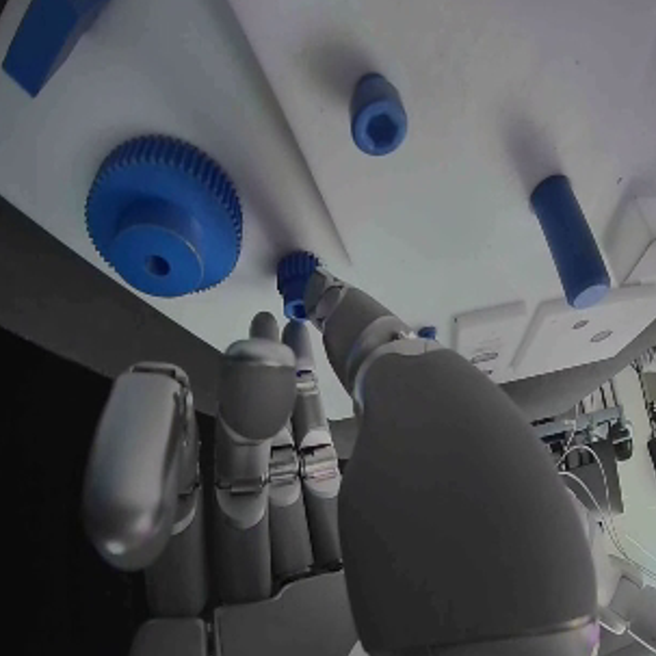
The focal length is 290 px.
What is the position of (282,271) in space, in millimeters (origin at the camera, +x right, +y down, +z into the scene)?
(-21, -21, 134)

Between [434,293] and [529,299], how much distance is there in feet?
0.241

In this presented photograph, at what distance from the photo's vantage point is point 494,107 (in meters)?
0.068

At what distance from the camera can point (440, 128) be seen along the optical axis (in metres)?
0.075

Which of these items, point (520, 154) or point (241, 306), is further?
point (241, 306)

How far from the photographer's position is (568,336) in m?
0.193

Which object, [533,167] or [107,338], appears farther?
[107,338]

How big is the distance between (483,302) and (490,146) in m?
0.107

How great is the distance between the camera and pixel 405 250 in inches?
4.75

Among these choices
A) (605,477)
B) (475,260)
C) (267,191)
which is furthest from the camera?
(605,477)

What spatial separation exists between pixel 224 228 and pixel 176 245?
0.018m

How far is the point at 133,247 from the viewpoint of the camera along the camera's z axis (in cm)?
9.1

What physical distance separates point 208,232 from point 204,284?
2.8cm

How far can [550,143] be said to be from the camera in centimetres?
7.2

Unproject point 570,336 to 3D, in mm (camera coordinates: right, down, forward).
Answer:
(204, -4, 193)

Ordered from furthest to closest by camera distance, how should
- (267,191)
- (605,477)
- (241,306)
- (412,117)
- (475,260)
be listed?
(605,477) → (241,306) → (475,260) → (267,191) → (412,117)

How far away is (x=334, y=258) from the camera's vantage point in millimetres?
138

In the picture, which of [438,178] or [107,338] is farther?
[107,338]

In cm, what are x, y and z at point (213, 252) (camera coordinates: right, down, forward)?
(-4.5, -2.5, 11.0)

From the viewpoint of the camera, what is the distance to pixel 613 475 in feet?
3.102

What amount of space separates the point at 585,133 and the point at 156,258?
0.155 m

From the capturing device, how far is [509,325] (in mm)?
179

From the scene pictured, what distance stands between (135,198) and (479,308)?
0.187m
